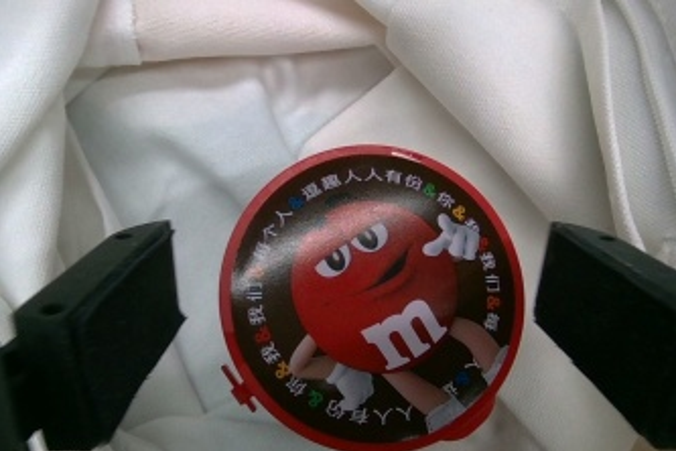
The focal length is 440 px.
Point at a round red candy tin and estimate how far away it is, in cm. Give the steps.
Pixel: (372, 285)
Edges: (222, 299), (522, 299)
Size in pixels = 522 − 222 = 300 px
Actual size ≈ 6.2 cm
Depth = focal length × actual size ÷ size in pixels = 440 × 6.2 ÷ 300 = 9.1 cm
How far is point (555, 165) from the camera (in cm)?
14.1
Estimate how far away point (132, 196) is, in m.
0.171
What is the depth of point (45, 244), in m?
0.127
